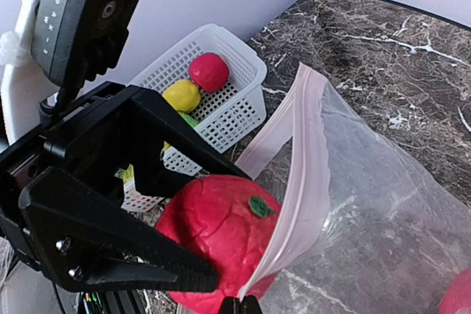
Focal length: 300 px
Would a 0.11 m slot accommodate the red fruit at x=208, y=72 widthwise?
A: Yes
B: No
A: Yes
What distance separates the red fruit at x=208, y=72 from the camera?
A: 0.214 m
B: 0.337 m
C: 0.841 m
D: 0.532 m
D: 0.532 m
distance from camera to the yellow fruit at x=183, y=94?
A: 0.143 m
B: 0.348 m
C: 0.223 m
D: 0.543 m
D: 0.543 m
